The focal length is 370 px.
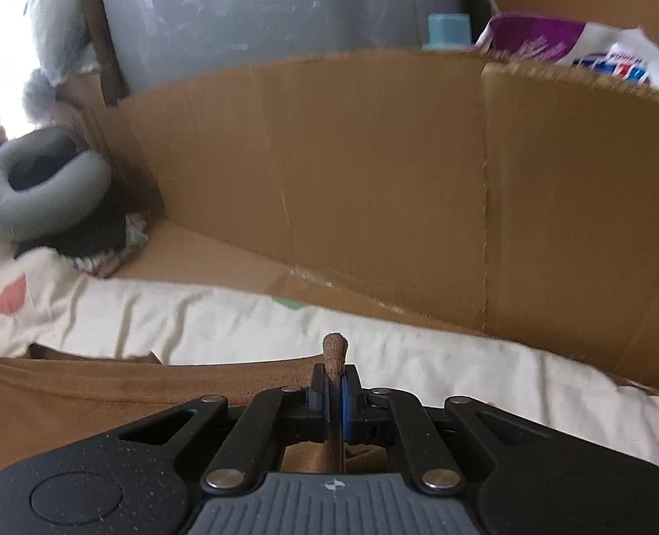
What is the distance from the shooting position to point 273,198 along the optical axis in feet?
1.218

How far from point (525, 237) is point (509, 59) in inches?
4.29

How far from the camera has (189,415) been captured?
7.9 cm

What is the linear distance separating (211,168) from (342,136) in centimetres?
21.3

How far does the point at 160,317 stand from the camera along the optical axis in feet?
1.133

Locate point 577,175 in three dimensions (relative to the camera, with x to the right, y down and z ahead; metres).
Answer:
(0.126, -0.049, 0.153)

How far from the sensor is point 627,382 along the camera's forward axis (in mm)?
199

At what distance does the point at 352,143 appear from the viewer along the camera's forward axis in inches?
10.48

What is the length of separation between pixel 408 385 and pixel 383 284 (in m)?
0.108

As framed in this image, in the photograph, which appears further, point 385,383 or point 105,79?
point 105,79

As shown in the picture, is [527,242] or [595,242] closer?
[595,242]

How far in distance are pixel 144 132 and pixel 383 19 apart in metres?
0.367

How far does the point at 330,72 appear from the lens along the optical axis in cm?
24.2

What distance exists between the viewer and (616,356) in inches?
8.05

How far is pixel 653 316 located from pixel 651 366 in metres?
0.053

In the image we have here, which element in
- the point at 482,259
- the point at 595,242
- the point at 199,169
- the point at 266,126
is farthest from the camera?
the point at 199,169

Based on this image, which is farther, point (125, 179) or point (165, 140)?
point (125, 179)

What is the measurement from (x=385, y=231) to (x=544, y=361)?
161mm

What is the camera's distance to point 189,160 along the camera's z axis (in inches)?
17.28

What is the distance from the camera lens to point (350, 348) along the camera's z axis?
11.25 inches

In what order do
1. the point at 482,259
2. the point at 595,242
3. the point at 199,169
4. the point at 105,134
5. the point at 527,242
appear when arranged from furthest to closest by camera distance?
the point at 105,134 → the point at 199,169 → the point at 482,259 → the point at 527,242 → the point at 595,242

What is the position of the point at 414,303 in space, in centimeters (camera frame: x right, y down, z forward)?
(7.5, 3.1, 31.8)

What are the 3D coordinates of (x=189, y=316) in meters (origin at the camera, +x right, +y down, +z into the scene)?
(-0.138, 0.047, 0.344)
